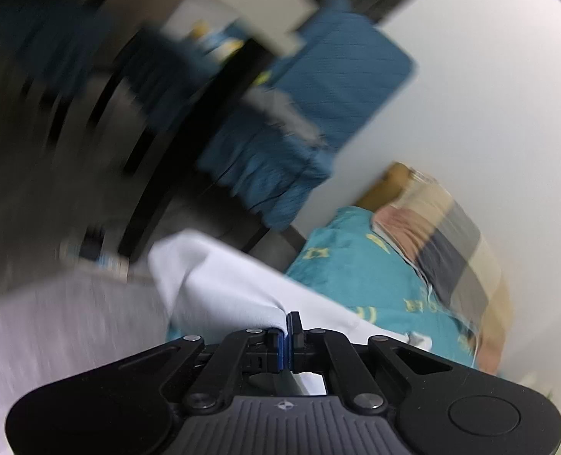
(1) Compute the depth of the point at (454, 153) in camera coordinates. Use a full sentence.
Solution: From where the picture was taken, the point at (454, 153) is about 92.1 cm away.
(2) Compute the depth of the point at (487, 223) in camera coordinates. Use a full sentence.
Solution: From where the picture was taken, the point at (487, 223) is about 91.5 cm away.
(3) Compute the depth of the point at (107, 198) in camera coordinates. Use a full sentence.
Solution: From where the picture was taken, the point at (107, 198) is about 70.0 cm away.
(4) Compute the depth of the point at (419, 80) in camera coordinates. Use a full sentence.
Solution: From where the picture was taken, the point at (419, 80) is about 91.4 cm away.
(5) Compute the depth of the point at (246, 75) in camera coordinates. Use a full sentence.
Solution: From where the picture was taken, the point at (246, 75) is about 41.0 cm away.
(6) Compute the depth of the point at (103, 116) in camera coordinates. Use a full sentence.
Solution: From where the picture was taken, the point at (103, 116) is about 91.2 cm away.
